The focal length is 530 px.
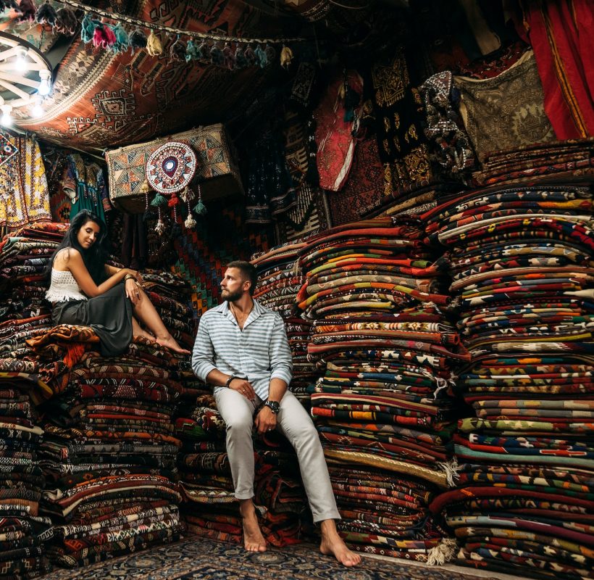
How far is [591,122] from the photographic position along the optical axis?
269 centimetres

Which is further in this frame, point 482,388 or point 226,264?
point 226,264

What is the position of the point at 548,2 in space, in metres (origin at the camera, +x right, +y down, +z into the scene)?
(1.37, -1.56, 2.89)

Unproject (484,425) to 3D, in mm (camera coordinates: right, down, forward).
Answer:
(788, 570, 2225)

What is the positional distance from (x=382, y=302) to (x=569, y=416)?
0.98 meters

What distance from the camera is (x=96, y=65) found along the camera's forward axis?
12.3 feet

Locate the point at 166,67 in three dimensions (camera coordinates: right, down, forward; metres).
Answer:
(-0.92, -1.57, 3.73)

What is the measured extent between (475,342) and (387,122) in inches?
71.4

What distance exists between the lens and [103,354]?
8.96ft

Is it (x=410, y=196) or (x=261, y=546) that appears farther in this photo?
(x=410, y=196)

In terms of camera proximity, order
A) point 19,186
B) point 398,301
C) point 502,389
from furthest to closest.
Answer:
point 19,186
point 398,301
point 502,389

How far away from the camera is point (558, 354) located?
2121 mm

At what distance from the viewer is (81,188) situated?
4848 mm

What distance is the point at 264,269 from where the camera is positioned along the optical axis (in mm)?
3609

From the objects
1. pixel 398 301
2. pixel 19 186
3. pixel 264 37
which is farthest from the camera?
pixel 19 186

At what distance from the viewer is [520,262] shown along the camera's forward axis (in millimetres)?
2287

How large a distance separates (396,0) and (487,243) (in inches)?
63.7

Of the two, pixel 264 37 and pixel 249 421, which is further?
pixel 264 37

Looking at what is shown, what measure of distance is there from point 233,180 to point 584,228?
274 cm

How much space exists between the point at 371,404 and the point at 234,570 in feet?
3.05

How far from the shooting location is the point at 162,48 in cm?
349

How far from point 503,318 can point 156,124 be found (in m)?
3.15

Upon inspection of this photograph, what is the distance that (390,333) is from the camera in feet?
8.37
